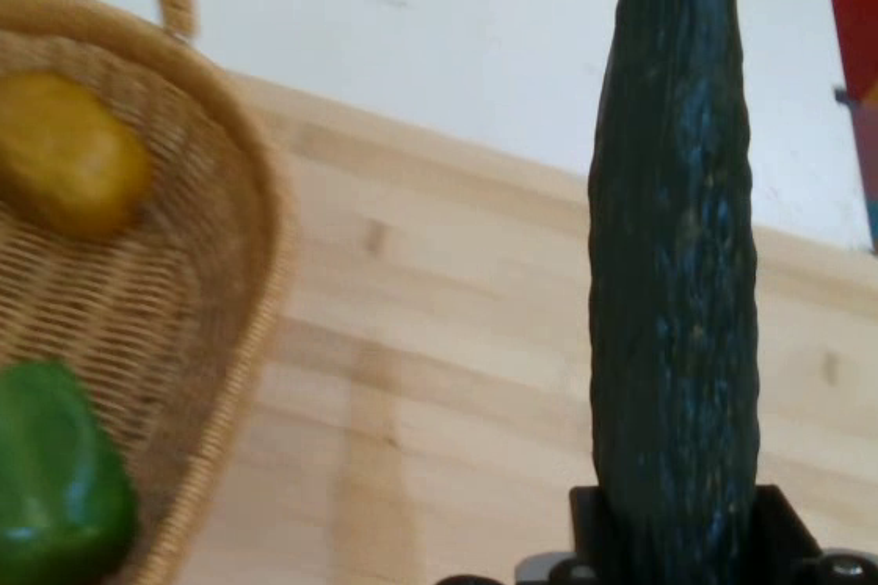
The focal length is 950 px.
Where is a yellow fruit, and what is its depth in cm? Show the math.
Position in the image: (68, 152)
Edge pixels: (77, 82), (77, 239)
Apparent size = 239 - 82 = 157 px
Physical size ≈ 6.9 cm
Depth = focal length × physical size / apparent size = 950 × 6.9 / 157 = 41.8 cm
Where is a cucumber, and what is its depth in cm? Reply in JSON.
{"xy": [676, 314], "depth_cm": 15.7}
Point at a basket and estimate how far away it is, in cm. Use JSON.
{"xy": [235, 314], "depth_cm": 43.2}
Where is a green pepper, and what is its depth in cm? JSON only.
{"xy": [54, 477], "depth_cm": 33.8}
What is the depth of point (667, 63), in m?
0.156
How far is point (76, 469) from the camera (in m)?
0.343
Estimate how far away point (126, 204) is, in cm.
42.5
